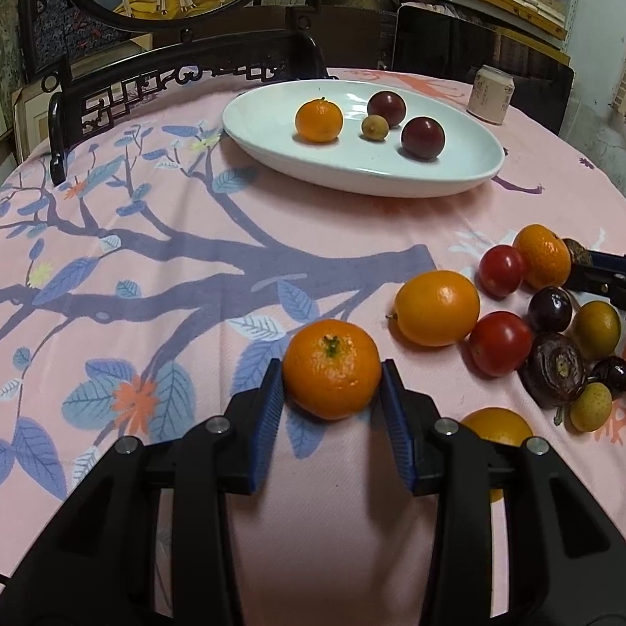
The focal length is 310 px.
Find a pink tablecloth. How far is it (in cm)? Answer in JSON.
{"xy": [356, 230], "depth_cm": 19.1}
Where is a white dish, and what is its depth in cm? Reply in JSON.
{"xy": [432, 181], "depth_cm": 17.2}
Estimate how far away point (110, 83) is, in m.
0.24
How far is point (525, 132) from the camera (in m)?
0.40
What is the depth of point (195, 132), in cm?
26.9
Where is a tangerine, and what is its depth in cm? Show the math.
Location: (331, 368)
Opposite edges: (311, 414), (352, 324)
Apparent span = √((352 - 311)² + (414 - 324)²) = 99 px
Physical span ≈ 3.7 cm
Depth = focal length × physical span / apparent span = 310 × 3.7 / 99 = 11.6 cm
